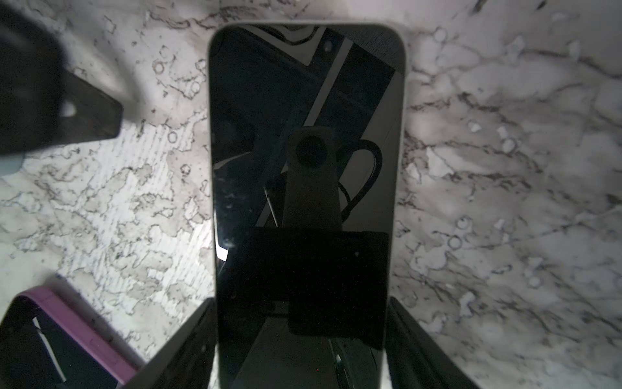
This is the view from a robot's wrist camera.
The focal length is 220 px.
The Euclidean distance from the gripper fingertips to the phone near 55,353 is 5.5 inches.
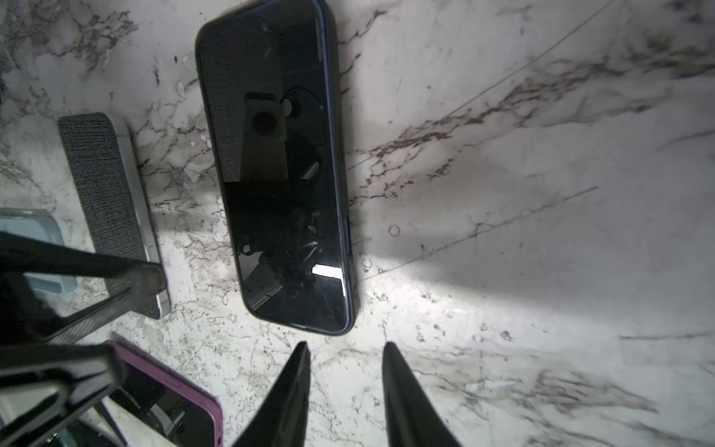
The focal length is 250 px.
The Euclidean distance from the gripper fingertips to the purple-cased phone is 9.1 inches.
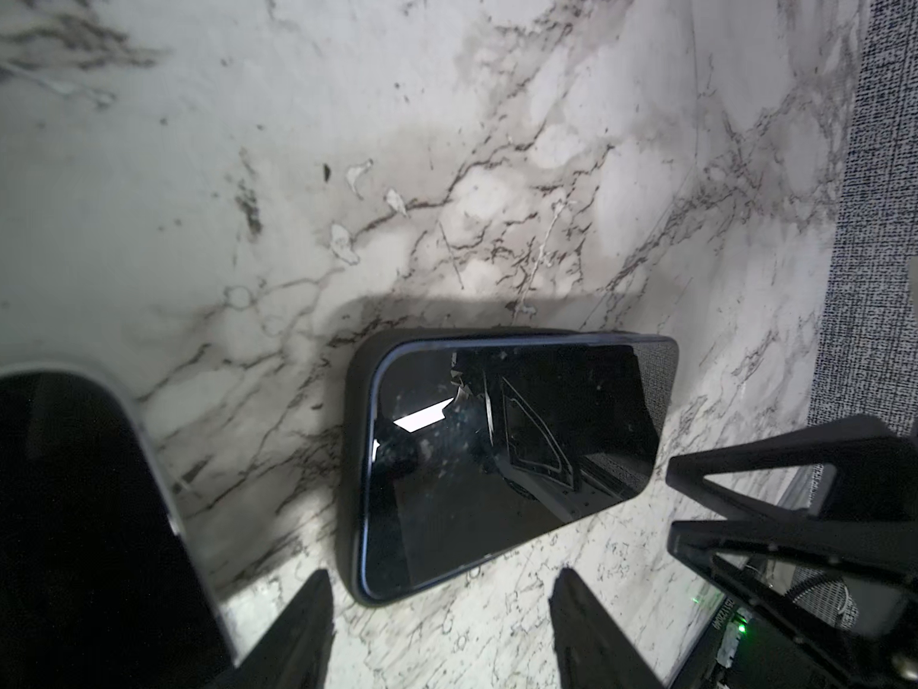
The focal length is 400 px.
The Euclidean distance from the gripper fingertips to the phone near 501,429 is 1.9 inches.
